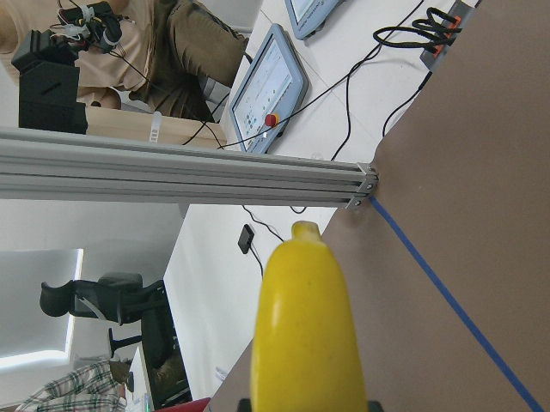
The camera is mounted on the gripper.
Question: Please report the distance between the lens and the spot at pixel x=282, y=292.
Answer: 14.0 centimetres.

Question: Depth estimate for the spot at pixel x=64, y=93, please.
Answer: 94.4 centimetres.

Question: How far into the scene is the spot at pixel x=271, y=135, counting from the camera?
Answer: 96.3 centimetres.

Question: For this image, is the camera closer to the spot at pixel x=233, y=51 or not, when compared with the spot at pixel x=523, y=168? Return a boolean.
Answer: False

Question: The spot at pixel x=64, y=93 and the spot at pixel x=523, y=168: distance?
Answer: 95.7 centimetres.

